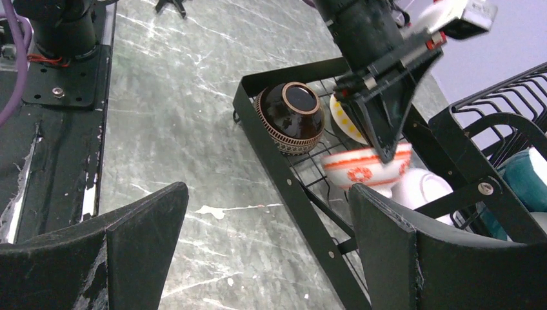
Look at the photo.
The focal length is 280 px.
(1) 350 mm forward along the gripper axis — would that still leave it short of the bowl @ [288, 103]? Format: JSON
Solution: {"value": false}
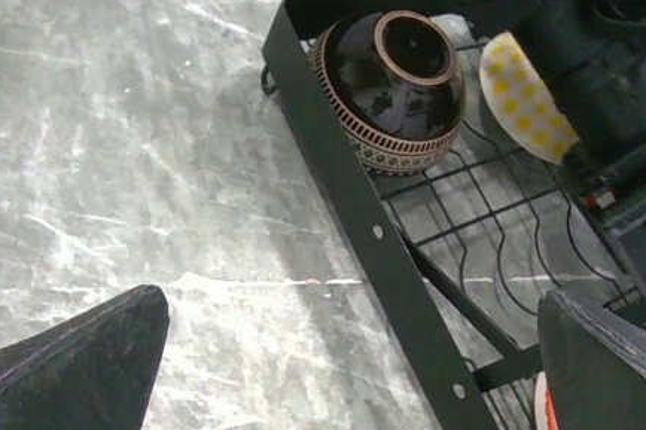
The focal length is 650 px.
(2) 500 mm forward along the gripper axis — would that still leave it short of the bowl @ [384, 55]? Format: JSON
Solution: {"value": false}
